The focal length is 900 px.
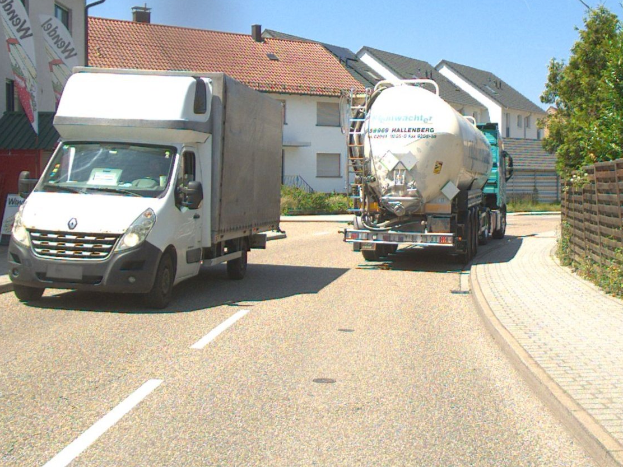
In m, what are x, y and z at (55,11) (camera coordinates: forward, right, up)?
(28.28, -7.93, 6.58)

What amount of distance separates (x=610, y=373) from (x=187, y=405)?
11.3 ft

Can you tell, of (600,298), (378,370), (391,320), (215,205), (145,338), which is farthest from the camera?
(215,205)

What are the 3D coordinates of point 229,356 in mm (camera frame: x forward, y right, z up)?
(8736, -781, -1114)

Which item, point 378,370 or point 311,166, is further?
point 311,166

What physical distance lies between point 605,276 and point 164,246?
6.68 meters

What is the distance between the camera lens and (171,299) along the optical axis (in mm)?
12122

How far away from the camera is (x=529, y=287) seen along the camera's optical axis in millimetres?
14203

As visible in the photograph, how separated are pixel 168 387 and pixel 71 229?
500cm

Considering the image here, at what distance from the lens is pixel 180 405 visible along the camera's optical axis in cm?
678

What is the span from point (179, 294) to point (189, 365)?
14.4 ft

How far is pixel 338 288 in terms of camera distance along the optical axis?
15230mm

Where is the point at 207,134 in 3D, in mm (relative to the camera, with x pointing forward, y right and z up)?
(13251, -1510, 1382)

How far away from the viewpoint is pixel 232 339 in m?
9.68

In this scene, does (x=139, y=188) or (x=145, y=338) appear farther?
(x=139, y=188)

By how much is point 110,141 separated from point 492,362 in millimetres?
6753

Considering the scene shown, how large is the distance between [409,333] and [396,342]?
0.75 m

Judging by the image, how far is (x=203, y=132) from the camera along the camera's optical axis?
13.1 m

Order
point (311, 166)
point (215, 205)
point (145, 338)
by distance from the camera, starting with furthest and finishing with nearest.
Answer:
1. point (311, 166)
2. point (215, 205)
3. point (145, 338)

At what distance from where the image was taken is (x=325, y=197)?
154 ft

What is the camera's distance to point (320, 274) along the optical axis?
17491 mm

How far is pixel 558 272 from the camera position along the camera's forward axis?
16.4m

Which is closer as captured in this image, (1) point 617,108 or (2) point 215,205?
(2) point 215,205
